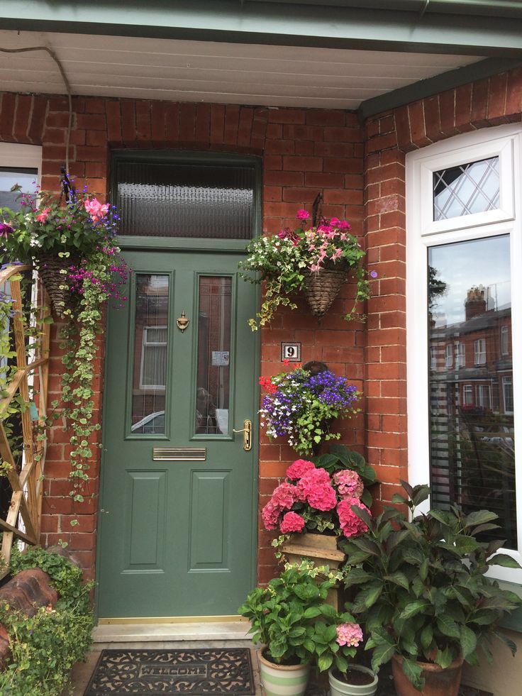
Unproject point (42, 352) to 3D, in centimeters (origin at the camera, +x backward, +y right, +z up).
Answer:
(-302, -127, -2)

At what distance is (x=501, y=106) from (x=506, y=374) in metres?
1.42

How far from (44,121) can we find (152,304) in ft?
4.19

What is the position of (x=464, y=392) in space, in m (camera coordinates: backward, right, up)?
(-2.92, 1.14, -0.25)

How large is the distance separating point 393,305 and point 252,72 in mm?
1552

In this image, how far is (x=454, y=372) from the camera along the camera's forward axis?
2.96m

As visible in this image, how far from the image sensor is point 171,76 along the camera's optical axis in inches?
118

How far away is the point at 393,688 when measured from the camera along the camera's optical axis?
8.66 ft

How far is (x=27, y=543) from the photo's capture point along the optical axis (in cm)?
285

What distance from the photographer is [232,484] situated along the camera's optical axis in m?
3.24

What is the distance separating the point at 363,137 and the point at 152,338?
1868mm

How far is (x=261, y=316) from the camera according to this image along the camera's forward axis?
3078 millimetres

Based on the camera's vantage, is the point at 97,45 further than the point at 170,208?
No

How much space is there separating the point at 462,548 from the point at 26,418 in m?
2.32

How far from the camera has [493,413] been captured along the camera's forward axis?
2809 millimetres

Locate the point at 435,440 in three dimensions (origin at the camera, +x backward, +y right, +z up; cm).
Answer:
(-299, 100, -53)

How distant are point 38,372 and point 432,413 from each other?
2.30 metres

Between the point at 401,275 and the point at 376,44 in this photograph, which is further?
the point at 401,275

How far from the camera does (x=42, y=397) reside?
3.02m

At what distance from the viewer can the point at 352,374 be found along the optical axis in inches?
128
